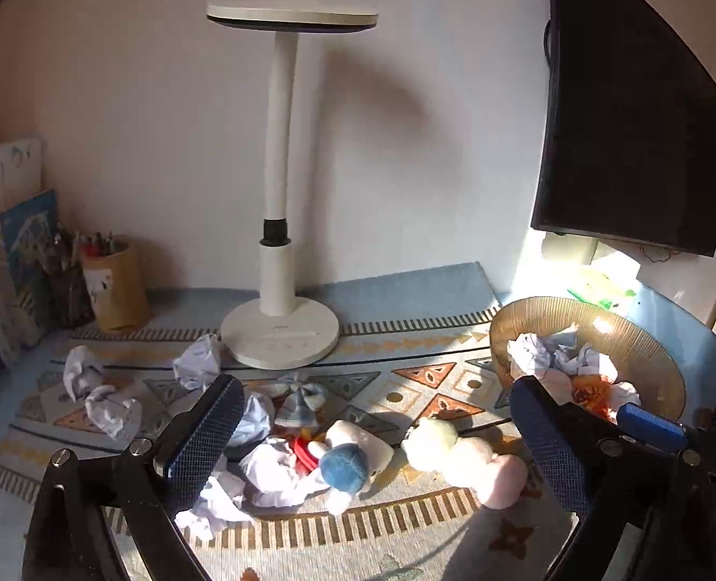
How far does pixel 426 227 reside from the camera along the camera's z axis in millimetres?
511

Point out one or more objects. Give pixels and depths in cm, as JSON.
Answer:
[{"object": "brown pencil cup", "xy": [115, 285], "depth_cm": 35.4}, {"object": "white desk lamp", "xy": [281, 258], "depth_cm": 40.7}, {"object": "blue ball", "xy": [348, 461], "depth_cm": 20.7}]

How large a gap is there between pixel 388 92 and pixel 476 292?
34.9cm

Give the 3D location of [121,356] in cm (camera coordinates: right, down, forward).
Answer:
(-31.1, 8.8, 34.4)

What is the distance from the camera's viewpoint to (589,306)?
39.2cm

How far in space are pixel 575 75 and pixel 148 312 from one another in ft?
2.405

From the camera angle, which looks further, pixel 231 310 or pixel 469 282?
pixel 469 282

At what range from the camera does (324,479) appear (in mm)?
205

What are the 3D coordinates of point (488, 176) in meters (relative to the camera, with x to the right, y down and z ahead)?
(0.214, -0.187, 0.489)

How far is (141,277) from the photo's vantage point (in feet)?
1.326

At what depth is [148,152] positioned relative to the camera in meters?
0.379

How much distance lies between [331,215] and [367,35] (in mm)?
277

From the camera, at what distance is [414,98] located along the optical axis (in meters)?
0.414

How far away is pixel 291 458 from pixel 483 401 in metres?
0.224

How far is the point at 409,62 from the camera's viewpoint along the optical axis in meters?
0.387

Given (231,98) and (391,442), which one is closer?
(391,442)

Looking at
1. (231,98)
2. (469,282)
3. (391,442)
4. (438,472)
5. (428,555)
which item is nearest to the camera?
(428,555)

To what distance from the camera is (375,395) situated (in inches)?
13.50
